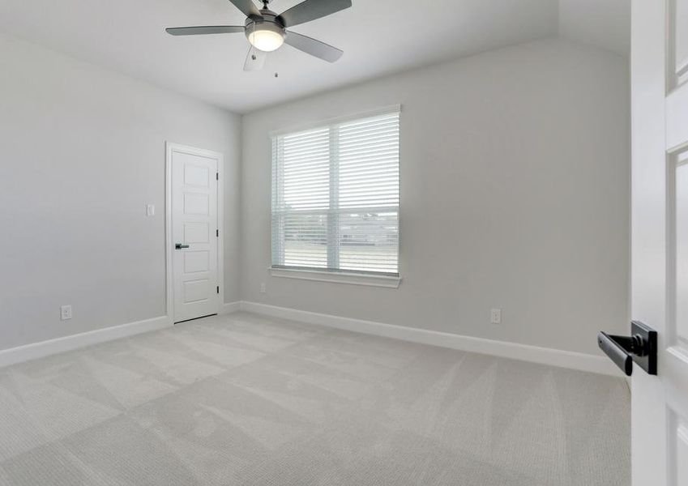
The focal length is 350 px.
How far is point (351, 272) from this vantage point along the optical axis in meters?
4.06

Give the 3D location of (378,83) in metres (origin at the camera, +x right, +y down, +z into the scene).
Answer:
(0.37, -1.74, 3.82)

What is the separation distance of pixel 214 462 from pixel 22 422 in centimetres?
131

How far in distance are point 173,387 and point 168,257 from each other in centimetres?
209

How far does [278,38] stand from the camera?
2.41 metres

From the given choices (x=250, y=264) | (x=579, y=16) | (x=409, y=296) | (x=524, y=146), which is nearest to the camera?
(x=579, y=16)

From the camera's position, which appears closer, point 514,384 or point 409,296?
point 514,384

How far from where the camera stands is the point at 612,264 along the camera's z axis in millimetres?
2746

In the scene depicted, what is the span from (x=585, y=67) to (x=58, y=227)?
4.82m

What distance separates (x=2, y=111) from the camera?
9.76 ft

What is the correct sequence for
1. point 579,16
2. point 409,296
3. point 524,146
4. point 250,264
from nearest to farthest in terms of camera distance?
point 579,16
point 524,146
point 409,296
point 250,264

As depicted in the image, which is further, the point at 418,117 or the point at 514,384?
the point at 418,117

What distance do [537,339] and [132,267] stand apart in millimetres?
4146

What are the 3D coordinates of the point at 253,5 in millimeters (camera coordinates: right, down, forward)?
(-568, -1488, 2189)

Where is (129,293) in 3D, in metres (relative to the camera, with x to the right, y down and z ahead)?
(-2.36, 0.56, 3.85)

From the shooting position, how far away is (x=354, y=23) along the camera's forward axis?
9.21ft

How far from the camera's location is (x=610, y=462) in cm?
171

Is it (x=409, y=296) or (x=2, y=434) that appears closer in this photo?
(x=2, y=434)

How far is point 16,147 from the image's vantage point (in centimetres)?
305

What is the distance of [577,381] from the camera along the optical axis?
2641mm

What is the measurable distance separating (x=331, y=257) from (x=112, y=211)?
7.92 ft

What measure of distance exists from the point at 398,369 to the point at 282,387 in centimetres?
95

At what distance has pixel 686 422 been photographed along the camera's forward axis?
0.54 metres
